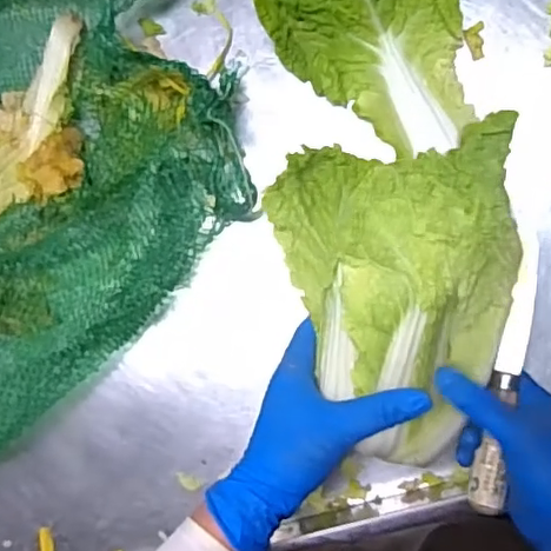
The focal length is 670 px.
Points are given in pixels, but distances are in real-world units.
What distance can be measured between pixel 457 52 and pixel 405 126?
8.3 centimetres

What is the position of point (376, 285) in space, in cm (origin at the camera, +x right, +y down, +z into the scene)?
(6.4, 0.6, 43.0)

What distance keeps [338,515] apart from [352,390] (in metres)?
0.20

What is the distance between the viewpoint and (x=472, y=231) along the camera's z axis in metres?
0.43

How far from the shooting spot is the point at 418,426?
45.2cm

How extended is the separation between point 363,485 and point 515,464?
19.1 cm

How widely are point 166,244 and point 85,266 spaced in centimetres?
7.6

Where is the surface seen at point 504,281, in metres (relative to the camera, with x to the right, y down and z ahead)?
(0.157, 0.004, 0.463)

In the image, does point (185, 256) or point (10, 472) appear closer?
point (185, 256)

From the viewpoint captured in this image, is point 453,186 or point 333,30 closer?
point 453,186

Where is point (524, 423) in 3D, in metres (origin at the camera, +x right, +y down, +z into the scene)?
(0.157, 0.093, 0.428)

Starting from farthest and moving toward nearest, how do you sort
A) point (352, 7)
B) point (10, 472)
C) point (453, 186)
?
point (10, 472) > point (352, 7) > point (453, 186)

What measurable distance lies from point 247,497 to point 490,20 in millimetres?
452

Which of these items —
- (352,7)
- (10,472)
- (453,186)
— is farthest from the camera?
(10,472)

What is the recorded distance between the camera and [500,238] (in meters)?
0.45

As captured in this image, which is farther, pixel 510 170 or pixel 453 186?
pixel 510 170

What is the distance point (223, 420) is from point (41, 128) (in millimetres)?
324

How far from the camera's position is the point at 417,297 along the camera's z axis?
0.43m

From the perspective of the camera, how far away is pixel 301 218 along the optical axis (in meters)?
0.53

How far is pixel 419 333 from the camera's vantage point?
432 millimetres

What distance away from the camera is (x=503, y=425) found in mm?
429

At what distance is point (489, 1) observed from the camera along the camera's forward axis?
0.59 meters

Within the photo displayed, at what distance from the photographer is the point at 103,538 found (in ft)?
2.09
